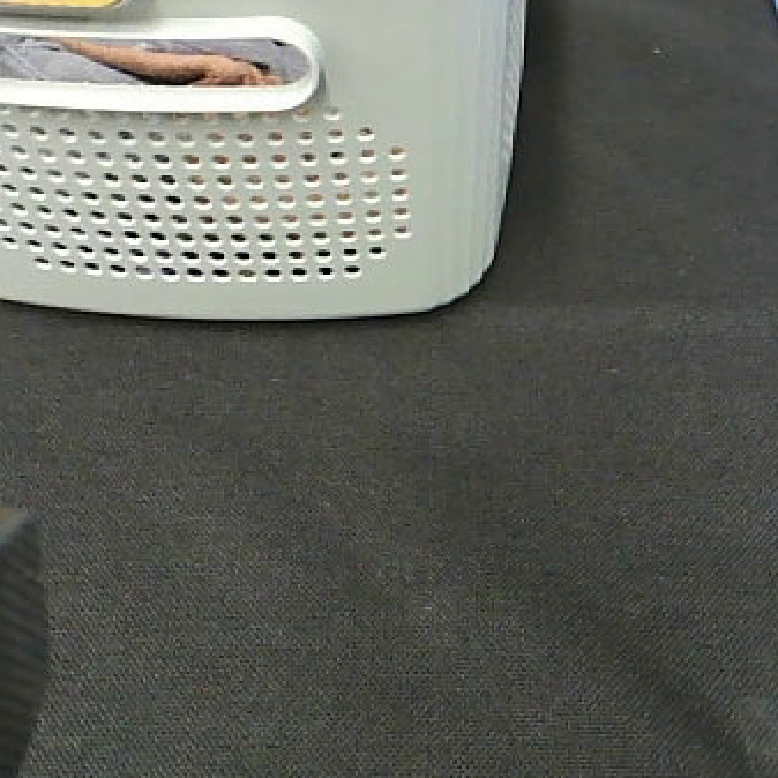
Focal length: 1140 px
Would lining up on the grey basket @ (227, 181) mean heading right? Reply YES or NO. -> NO.
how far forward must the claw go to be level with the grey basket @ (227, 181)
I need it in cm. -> 29.1 cm.
